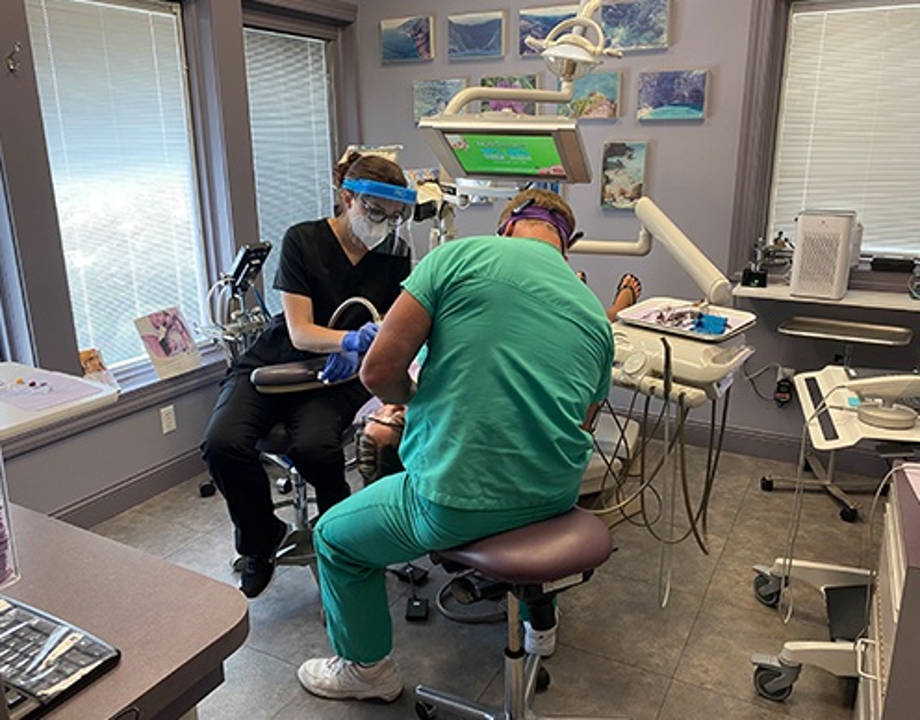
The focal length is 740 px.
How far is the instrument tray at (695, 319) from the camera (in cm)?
196.7
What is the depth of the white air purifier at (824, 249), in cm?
280.1
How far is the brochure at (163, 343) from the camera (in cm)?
296.3
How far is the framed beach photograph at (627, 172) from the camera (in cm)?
327.5
